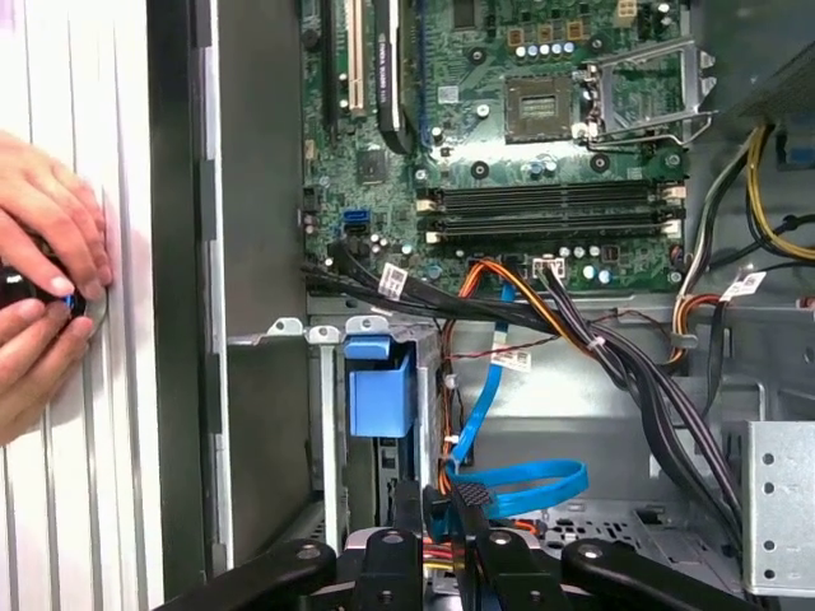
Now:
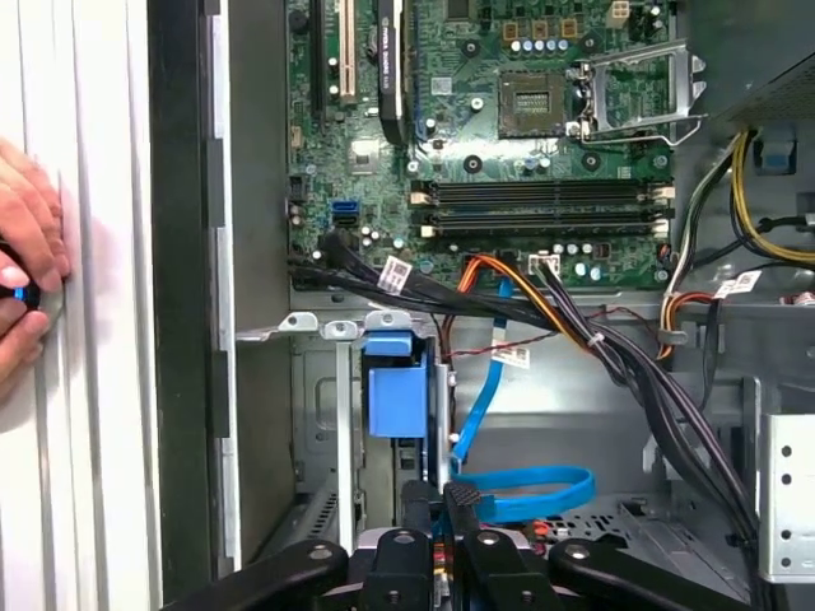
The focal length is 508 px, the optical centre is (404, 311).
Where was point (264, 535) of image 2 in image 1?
[272, 530]
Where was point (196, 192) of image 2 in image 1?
[190, 209]
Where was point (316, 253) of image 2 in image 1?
[328, 261]
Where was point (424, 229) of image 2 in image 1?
[429, 235]
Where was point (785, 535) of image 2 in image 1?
[768, 545]
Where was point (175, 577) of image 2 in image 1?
[173, 560]
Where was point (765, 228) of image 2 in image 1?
[790, 226]
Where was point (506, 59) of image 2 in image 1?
[512, 65]
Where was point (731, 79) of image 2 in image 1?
[740, 74]
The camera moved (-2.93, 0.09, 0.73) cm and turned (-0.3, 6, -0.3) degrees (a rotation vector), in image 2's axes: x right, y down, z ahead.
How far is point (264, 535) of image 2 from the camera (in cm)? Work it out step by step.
In image 1: (272, 530)
Lens distortion: small
Without the rotation = (272, 530) rotated by (0.3, -6, 0.3) degrees = (213, 533)
Disparity in x = 213 − 264 = -51 px
Pixels from centre = 213 − 404 = -191 px
Depth = (focal length × move right − pixels from centre × move ahead) ÷ disparity = (508 × (-2.93) − (-191) × 0.73) ÷ (-51) = (-1488.44 − (-139.43)) ÷ (-51) = -1349.01 ÷ (-51) = 26.5 cm
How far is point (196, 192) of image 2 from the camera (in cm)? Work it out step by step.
In image 1: (190, 209)
Lens distortion: small
Without the rotation = (190, 209) rotated by (0.3, -6, 0.3) degrees = (125, 200)
Disparity in x = 125 − 196 = -71 px
Pixels from centre = 125 − 404 = -279 px
Depth = (focal length × move right − pixels from centre × move ahead) ÷ disparity = (508 × (-2.93) − (-279) × 0.73) ÷ (-71) = (-1488.44 − (-203.67)) ÷ (-71) = -1284.77 ÷ (-71) = 18.1 cm
